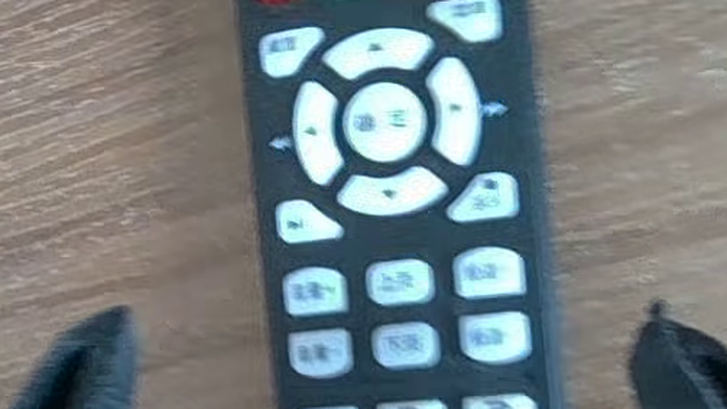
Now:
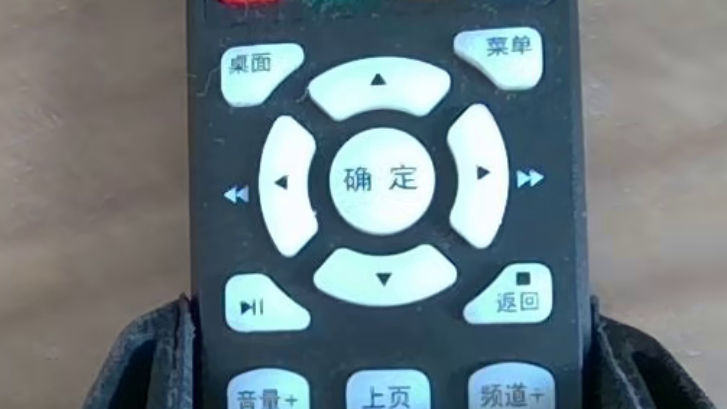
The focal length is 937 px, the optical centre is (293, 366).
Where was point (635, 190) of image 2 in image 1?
[670, 152]
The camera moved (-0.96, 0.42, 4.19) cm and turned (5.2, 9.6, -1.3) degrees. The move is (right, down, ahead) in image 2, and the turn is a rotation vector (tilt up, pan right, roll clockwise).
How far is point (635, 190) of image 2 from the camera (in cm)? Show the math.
Match in image 1: (670, 152)
Lens distortion: small
Without the rotation = (670, 152) rotated by (-5.2, -9.6, 1.3) degrees = (497, 255)
Parallax in x = 497 - 635 = -138 px
Pixels from centre = 497 - 293 = 204 px
Depth = (focal length × move right - pixels from centre × move ahead) / parallax = (937 × (-0.96) - 204 × 4.19) / (-138) = (-899.52 - 854.76) / (-138) = -1754.28 / (-138) = 12.7 cm
